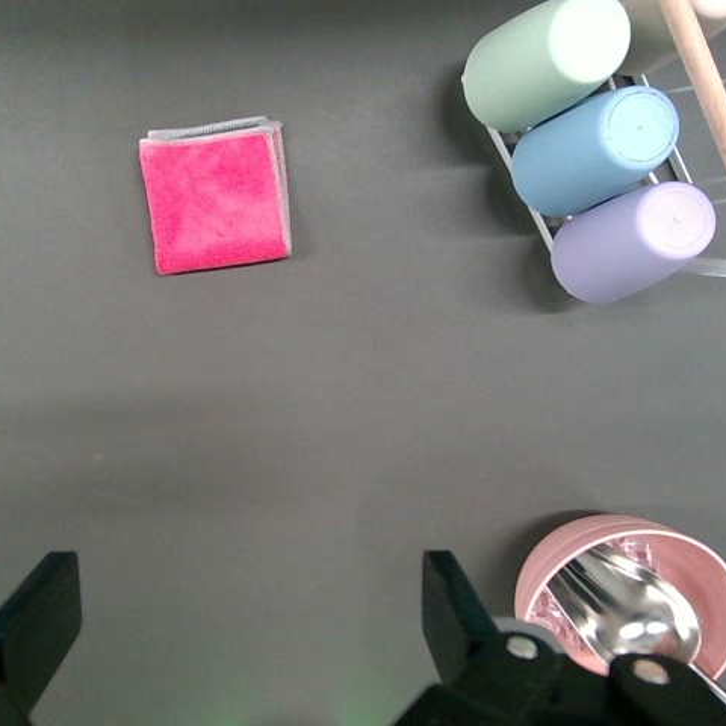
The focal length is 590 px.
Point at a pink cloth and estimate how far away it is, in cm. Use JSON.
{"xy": [215, 177], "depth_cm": 50.6}
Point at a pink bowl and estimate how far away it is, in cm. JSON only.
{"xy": [699, 573], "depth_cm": 53.2}
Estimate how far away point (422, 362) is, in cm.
55.7
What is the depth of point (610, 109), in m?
0.364
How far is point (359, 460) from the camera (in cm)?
57.9
